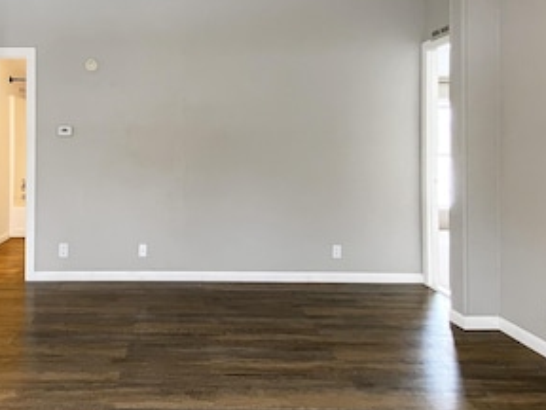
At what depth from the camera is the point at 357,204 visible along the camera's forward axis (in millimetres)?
5321

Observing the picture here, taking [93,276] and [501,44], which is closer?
[501,44]

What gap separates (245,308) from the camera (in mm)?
4505

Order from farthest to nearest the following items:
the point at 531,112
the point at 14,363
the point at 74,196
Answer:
the point at 74,196 > the point at 531,112 > the point at 14,363

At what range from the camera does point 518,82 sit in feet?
12.8

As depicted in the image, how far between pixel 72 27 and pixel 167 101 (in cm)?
107

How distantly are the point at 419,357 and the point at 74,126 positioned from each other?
3.24 m

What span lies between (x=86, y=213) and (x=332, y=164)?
2234 millimetres

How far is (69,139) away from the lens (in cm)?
487

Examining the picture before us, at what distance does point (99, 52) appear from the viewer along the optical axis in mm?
4820

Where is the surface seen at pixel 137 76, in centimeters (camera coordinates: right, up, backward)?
(-121, 114, -491)

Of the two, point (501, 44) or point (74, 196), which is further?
point (74, 196)

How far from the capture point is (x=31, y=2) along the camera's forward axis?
4648 millimetres

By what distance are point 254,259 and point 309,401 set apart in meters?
2.32

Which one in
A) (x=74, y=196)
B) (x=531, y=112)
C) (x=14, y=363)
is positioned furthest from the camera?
(x=74, y=196)

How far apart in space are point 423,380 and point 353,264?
81.3 inches

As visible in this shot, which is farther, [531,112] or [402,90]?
[402,90]

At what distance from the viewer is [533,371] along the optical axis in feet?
11.8

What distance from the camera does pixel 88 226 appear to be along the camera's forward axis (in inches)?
196

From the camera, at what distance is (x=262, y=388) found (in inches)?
123

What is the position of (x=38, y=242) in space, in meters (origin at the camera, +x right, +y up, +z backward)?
(-2.09, -0.33, -4.90)

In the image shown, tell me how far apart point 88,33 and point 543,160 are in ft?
11.7

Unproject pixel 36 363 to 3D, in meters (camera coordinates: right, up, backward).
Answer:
(-1.36, -0.90, -3.21)
